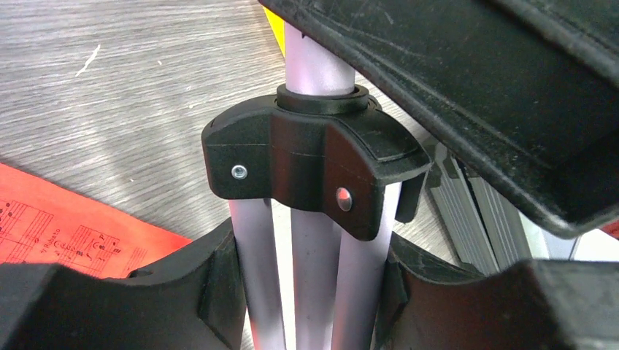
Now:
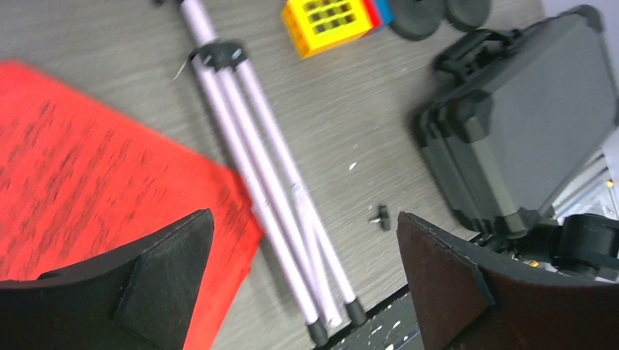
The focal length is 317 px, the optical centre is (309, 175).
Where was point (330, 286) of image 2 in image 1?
out of view
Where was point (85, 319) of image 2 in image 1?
on the gripper
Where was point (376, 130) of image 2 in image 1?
hidden
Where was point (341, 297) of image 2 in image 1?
out of view
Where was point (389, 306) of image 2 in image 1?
out of view
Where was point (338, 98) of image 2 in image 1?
hidden
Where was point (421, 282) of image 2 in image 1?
on the gripper
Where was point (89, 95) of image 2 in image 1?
out of view
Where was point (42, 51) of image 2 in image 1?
out of view
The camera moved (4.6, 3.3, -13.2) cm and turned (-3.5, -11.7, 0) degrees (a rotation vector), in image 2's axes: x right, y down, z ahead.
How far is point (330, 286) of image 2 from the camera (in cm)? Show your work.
Same point in image 1: out of view, so can't triangulate
Depth by eye ~ 34.4 cm
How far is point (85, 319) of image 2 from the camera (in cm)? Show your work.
Same point in image 1: it moves with the camera, so can't triangulate
Depth by eye ~ 6.4 cm
